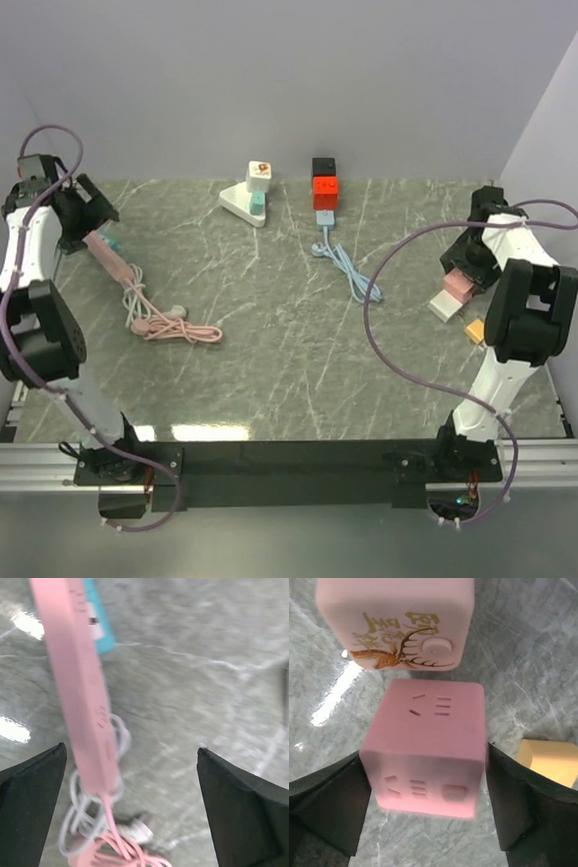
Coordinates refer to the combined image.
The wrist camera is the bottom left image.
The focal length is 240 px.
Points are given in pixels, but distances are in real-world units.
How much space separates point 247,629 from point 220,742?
168mm

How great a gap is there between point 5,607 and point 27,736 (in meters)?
0.13

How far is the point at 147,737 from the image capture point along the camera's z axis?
12.58 inches

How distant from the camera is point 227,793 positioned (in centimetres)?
9.8

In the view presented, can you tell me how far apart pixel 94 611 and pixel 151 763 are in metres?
0.21

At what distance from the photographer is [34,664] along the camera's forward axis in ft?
0.80

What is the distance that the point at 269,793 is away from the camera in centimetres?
7.9

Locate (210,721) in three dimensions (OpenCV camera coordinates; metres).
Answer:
(0.098, -0.001, 0.350)

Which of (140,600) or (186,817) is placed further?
(186,817)

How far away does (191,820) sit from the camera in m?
0.40

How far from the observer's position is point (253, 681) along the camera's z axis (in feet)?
1.18

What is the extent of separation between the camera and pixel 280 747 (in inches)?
16.78

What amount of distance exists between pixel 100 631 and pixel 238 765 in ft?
1.01

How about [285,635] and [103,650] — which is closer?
[103,650]

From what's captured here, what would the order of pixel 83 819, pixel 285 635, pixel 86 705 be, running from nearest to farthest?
pixel 86 705, pixel 83 819, pixel 285 635

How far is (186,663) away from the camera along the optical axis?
1.014ft

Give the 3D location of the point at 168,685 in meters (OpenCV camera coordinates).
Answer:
(0.032, -0.048, 0.309)
